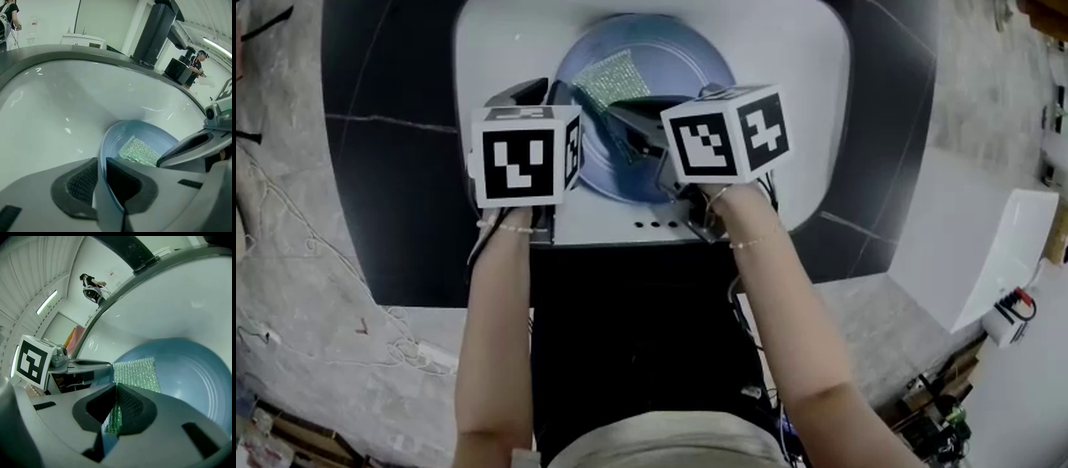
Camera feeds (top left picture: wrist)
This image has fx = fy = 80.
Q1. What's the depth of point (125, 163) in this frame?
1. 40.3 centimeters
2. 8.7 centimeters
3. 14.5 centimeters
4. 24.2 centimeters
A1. 2

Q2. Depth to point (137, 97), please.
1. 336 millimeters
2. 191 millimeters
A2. 2

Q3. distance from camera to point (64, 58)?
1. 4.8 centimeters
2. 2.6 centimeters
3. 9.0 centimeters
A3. 3

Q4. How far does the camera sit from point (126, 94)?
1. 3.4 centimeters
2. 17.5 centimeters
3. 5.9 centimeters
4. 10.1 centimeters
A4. 2

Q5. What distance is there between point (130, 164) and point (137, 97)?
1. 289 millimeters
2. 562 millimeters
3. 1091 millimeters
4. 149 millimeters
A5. 4

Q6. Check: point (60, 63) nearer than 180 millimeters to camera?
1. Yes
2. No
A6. 1

